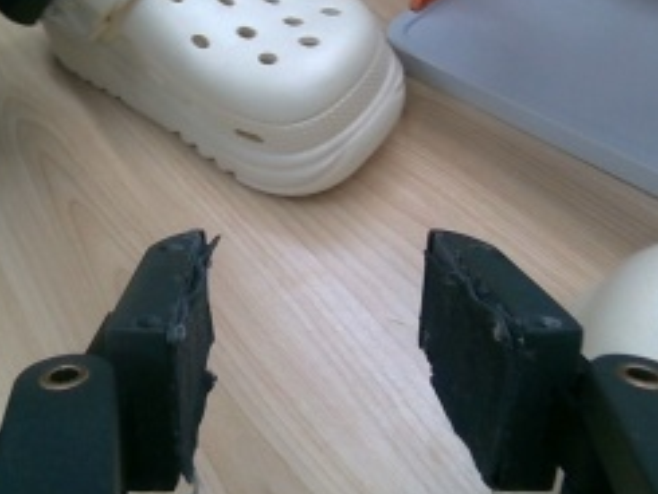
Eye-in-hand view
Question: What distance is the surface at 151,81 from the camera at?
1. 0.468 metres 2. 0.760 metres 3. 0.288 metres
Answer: 3.

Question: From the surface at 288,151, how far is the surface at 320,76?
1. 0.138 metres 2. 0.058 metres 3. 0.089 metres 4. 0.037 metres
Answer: 4.

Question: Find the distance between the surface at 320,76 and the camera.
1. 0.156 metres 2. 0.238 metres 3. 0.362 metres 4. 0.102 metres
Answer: 2.

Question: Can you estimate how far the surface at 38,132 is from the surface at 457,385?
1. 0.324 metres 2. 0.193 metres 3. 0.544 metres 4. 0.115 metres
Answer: 1.

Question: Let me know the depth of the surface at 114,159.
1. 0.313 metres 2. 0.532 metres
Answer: 1.

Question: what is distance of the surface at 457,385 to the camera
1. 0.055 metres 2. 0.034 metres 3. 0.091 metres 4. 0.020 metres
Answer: 3.

